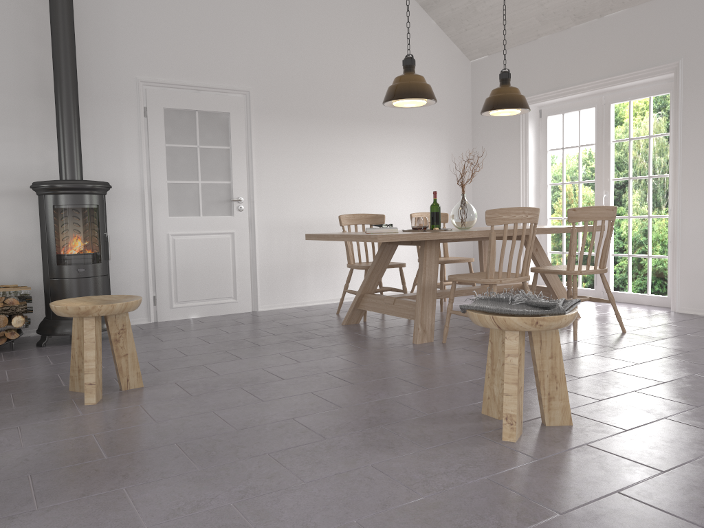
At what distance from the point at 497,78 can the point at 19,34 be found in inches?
183

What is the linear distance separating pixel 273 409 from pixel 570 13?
4.85 metres

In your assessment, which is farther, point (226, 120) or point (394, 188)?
point (394, 188)

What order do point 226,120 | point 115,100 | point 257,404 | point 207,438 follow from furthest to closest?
point 226,120 → point 115,100 → point 257,404 → point 207,438

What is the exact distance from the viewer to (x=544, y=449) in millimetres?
2212

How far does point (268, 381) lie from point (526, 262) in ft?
5.95

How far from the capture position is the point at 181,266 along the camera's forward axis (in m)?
5.40

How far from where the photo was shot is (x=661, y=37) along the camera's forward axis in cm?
512

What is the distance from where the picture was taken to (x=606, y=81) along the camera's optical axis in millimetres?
5590

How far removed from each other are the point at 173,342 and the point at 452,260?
2540mm

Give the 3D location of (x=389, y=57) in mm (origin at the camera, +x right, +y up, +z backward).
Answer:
(397, 2189, -6460)

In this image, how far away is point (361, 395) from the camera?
2.95 meters

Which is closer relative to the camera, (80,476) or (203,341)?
(80,476)

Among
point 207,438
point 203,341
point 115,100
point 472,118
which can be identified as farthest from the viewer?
point 472,118

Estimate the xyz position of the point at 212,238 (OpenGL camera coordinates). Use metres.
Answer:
(-1.27, 0.23, -5.54)

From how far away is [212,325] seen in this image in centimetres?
507

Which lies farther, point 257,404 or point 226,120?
point 226,120

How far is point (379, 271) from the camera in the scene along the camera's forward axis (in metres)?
4.89

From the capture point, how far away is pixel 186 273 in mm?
5432

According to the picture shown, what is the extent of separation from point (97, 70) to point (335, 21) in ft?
7.81

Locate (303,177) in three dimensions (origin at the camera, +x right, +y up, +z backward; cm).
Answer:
(-48, 86, -599)

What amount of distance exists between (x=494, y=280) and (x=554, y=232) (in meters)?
1.26

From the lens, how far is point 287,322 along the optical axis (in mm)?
5112
